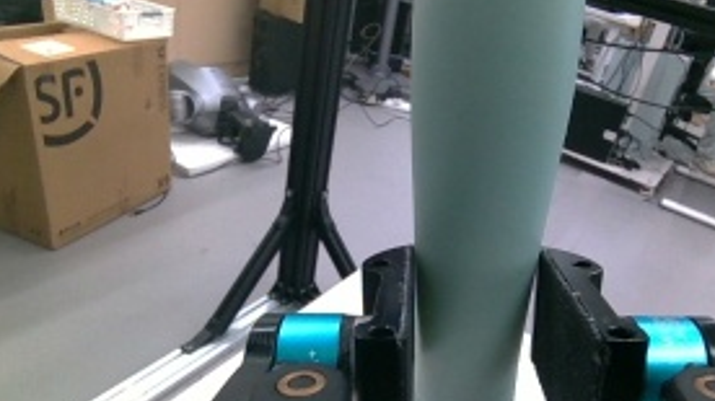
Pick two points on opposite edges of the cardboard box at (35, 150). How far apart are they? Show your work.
Actual span: about 59.6 cm
Endpoints: (25, 25), (44, 245)
Span in the image = sqrt((44 - 25)^2 + (245 - 25)^2) = 221 px
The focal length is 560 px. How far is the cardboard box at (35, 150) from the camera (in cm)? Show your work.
Depth = focal length * actual span / span in the image = 560 * 59.6 / 221 = 151.0 cm
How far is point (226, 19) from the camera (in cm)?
291.6
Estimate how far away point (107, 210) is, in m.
1.760
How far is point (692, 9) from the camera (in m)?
0.914
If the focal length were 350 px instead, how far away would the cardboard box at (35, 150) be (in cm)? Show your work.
Depth = focal length * actual span / span in the image = 350 * 59.6 / 221 = 94.4 cm
